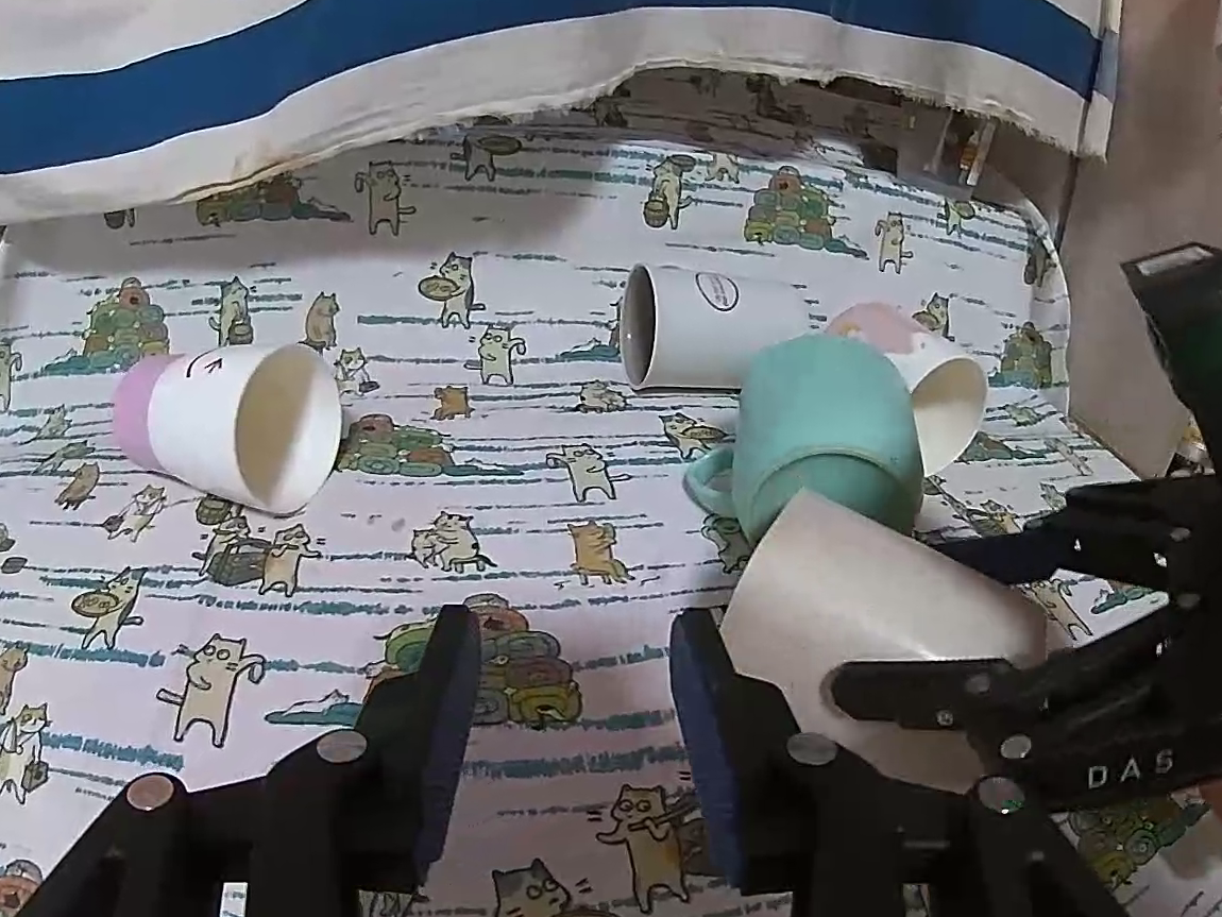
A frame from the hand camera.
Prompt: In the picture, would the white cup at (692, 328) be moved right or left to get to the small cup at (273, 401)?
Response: left

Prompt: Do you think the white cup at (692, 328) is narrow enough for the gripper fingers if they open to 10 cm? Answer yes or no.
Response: yes

